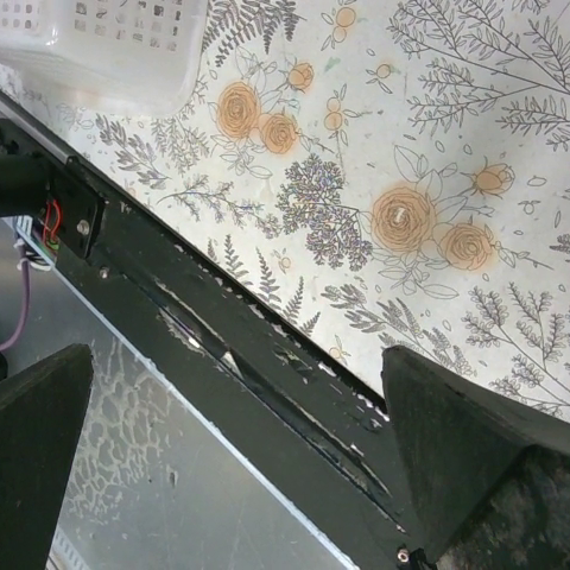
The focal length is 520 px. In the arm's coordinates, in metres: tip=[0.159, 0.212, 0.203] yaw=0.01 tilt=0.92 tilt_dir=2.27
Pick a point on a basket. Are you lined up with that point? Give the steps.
Basket: pixel (113, 50)
Going straight down, the gripper lands at: (456, 265)
Offset right in the picture ≈ -0.223 m
Offset up in the picture ≈ 0.139 m
Picture right, in the arm's axes = (cos(yaw), sin(yaw)) = (cos(0.01), sin(0.01)) = (1.000, 0.010)
Picture up, in the arm's axes = (-sin(yaw), cos(yaw)) = (-0.010, 1.000)
Move = offset right * picture right + offset up * picture up = -0.223 * (1.000, 0.010) + 0.139 * (-0.010, 1.000) = (-0.224, 0.137) m
New position = tip + move = (0.159, 0.212) + (-0.224, 0.137) = (-0.065, 0.349) m
Distance to move = sqrt((-0.224)^2 + 0.137^2) = 0.263 m
Lined up (within 0.02 m)? 0.263 >= 0.02, so no
